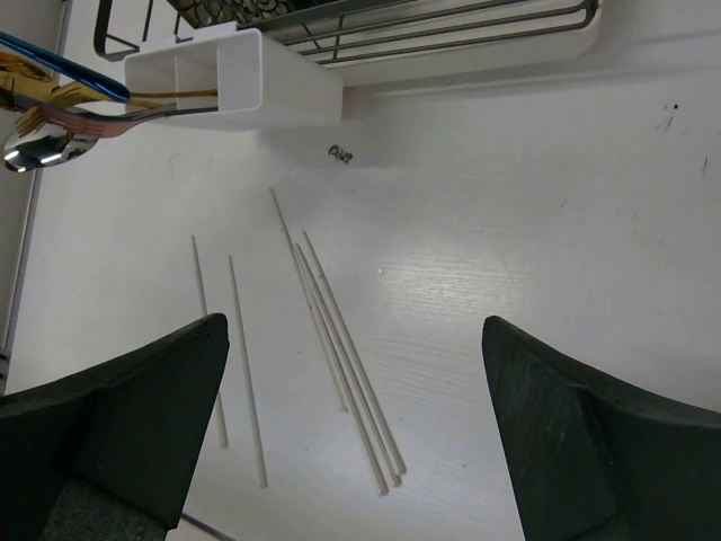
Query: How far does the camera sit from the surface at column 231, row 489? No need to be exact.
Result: It's roughly 44 cm from the lens.
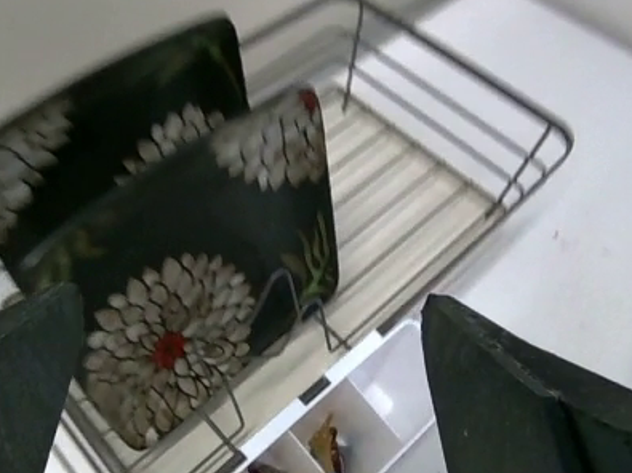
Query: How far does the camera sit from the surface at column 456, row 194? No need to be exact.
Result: It's roughly 57 cm from the lens.
